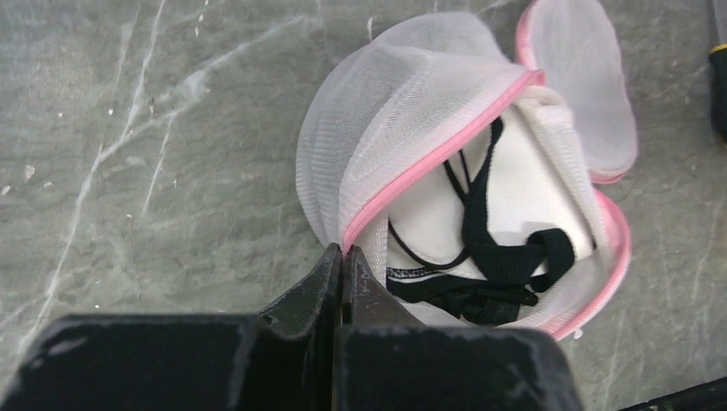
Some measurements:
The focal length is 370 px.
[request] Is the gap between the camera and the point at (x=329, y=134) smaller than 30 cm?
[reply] Yep.
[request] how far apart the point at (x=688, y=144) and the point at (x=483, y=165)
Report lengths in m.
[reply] 0.314 m.
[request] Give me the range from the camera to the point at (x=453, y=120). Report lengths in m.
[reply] 0.153 m.
